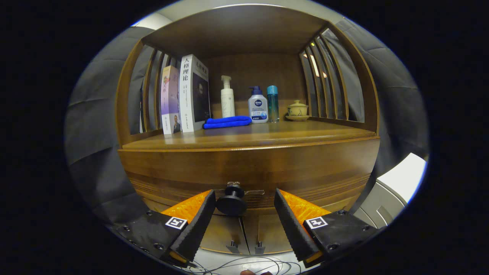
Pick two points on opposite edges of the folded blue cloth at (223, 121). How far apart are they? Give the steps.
True span ≈ 13.4 cm
Edges: (204, 124), (251, 119)
Span in pixels = √((251 - 204)² + (124 - 119)²) = 47 px
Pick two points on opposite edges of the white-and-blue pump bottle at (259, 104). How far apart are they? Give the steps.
True span ≈ 5.9 cm
Edges: (248, 105), (267, 104)
Span in pixels = √((267 - 248)² + (105 - 104)²) = 19 px
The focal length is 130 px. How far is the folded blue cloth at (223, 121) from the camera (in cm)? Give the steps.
Depth = focal length · true span / span in pixels = 130 · 13.4 / 47 = 37.1 cm
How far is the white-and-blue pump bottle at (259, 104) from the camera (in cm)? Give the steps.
Depth = focal length · true span / span in pixels = 130 · 5.9 / 19 = 40.4 cm
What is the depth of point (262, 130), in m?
0.235
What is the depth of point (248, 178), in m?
0.158
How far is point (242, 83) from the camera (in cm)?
46.0
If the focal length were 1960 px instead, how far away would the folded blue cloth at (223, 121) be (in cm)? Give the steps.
Depth = focal length · true span / span in pixels = 1960 · 13.4 / 47 = 558.8 cm
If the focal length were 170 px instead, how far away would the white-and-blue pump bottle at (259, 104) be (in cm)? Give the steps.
Depth = focal length · true span / span in pixels = 170 · 5.9 / 19 = 52.8 cm
